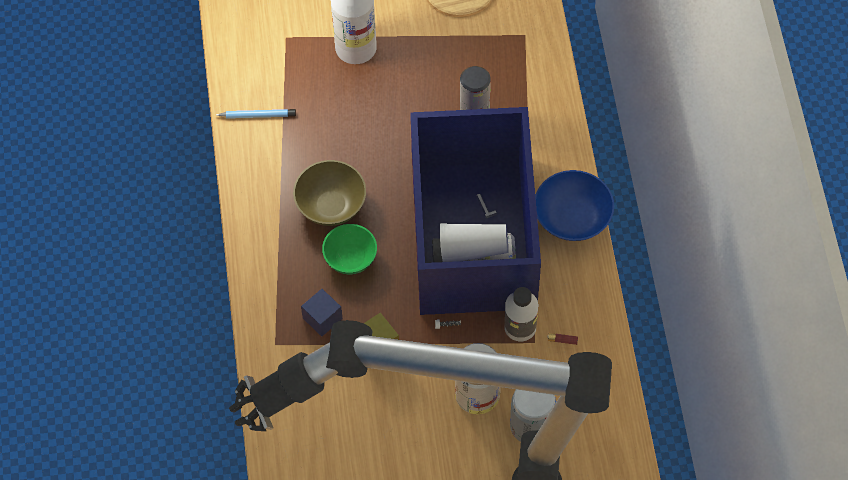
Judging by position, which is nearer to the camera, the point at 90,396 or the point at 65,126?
the point at 90,396

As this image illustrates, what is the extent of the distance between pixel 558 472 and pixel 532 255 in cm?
37.8

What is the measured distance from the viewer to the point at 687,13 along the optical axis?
3.593 m

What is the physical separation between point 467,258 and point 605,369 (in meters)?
0.535

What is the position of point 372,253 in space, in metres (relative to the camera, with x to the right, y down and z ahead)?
(-0.089, 0.023, 3.448)

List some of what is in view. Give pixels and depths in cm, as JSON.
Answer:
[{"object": "block", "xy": [321, 312], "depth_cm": 336.3}, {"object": "marker", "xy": [258, 113], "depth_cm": 358.9}]

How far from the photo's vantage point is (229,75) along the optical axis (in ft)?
11.954

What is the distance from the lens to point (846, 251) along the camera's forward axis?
4.357 metres

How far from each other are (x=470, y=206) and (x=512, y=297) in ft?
0.839

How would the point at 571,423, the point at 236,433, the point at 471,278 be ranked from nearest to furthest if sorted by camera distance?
1. the point at 571,423
2. the point at 471,278
3. the point at 236,433

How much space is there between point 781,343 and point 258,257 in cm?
91.1

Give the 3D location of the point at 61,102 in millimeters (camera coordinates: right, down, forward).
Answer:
(-825, -313, 4561)

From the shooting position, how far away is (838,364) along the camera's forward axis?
2839 millimetres

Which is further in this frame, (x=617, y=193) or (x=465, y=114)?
(x=617, y=193)

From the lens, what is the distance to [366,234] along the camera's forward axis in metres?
3.456

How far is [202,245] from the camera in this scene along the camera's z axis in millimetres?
4384

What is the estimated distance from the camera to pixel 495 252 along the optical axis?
10.897 feet

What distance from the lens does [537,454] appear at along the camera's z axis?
3.078m
